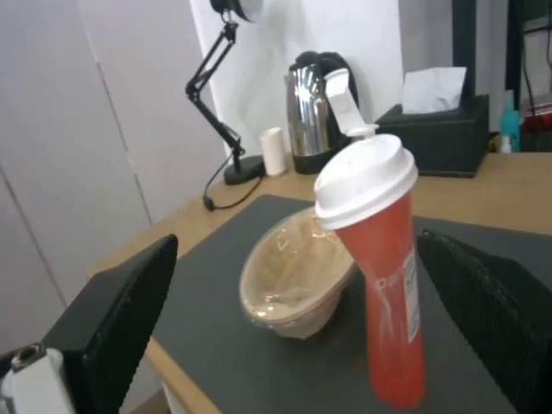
How far are the surface at <210, 159> and the cup at <383, 271> from each other? No need to be exact.
Answer:
Roughly 129 centimetres.
Depth reading at the surface at <129, 283>? No need to be exact.
Answer:
Roughly 9 centimetres.
Tell me which of the cup at <383, 271> and the surface at <11, 288> is more distant from the lens.
Answer:
The surface at <11, 288>.
Estimate depth: the surface at <220, 127>. No need to be exact.
Answer:
Roughly 99 centimetres.
Let me know the depth of the surface at <210, 159>. No need to be exact.
Answer:
Roughly 143 centimetres.
Calculate the distance from the surface at <261, 159> to the surface at <313, 65>. No need to be exact.
Answer:
Roughly 31 centimetres.
dist the surface at <162, 78> to the surface at <220, 127>? No need to be exact.
Answer:
Roughly 47 centimetres.
how far apart the surface at <129, 283> and the surface at <11, 288>
No need to be exact.
Answer:
Roughly 141 centimetres.
